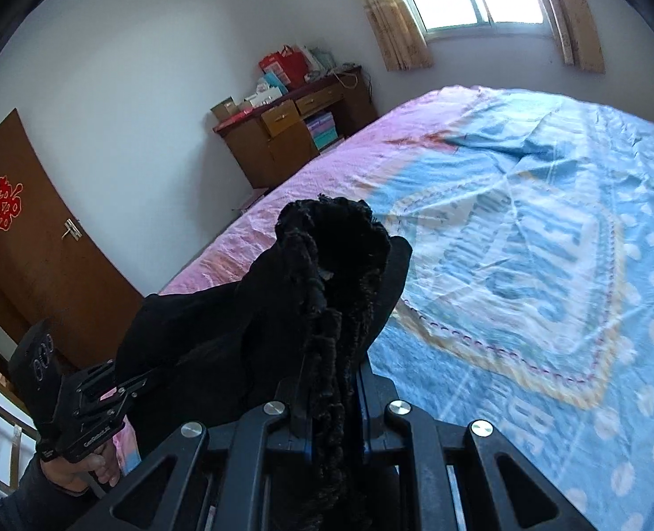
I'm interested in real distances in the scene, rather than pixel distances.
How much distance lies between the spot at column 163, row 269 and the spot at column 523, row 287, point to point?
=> Roughly 218.2 centimeters in a straight line.
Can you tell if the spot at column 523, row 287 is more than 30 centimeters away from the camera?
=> no
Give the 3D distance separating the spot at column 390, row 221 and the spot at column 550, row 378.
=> Straight line: 28.1 centimeters.
